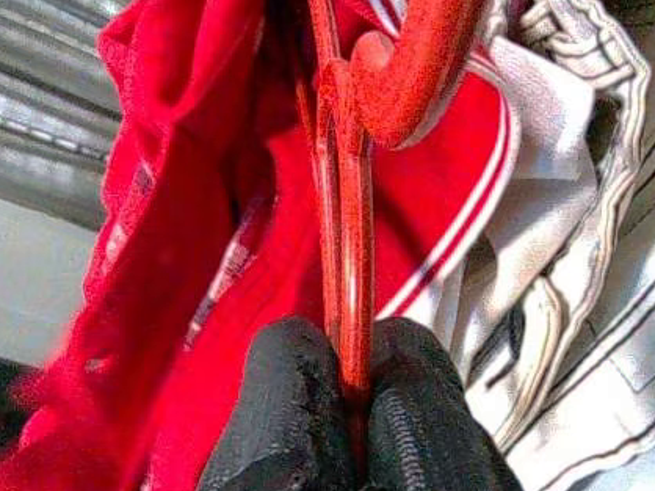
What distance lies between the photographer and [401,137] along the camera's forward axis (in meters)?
0.064

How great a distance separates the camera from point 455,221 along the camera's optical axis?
0.642ft

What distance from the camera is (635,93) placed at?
0.577ft

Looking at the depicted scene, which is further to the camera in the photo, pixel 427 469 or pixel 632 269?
pixel 632 269

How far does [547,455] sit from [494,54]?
0.123 meters

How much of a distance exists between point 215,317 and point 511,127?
0.361ft

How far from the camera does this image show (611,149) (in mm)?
190

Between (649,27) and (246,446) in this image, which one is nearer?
(246,446)

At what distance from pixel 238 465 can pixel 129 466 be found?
0.606 ft

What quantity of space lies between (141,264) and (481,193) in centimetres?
11.0

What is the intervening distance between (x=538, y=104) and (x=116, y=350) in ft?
0.522

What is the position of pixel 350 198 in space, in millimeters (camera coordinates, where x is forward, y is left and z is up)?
(86, -3, 6)

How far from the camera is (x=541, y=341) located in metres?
0.195

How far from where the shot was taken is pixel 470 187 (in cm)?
19.3

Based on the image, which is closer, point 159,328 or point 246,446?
point 246,446

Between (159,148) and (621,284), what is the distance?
151 millimetres

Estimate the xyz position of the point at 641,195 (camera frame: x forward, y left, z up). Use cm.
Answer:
(20.2, -9.6, 1.5)

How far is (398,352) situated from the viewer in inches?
3.28

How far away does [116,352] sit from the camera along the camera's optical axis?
22.0cm

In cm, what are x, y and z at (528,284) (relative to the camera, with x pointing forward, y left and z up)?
(20.7, -6.4, -1.3)

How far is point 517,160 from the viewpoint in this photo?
19.6cm
